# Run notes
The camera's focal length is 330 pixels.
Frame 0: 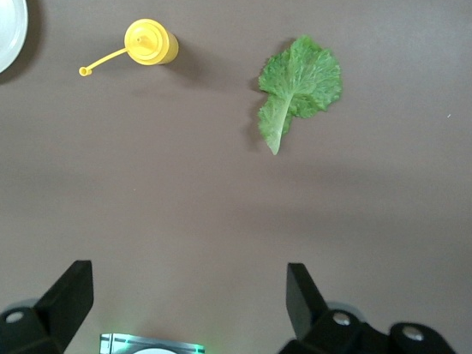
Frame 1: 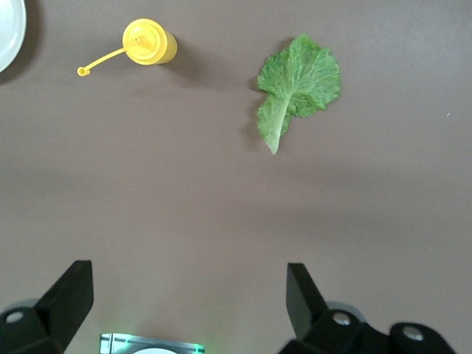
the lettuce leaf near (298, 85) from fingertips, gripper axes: 5 inches to the right; 5 inches up; 13 inches forward.
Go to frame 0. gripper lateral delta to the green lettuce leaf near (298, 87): 5 inches to the right.
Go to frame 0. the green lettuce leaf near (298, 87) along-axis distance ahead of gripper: 13 inches.
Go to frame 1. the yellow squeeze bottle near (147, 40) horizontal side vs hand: Left.
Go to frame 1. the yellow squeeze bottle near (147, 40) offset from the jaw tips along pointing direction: 8 inches.
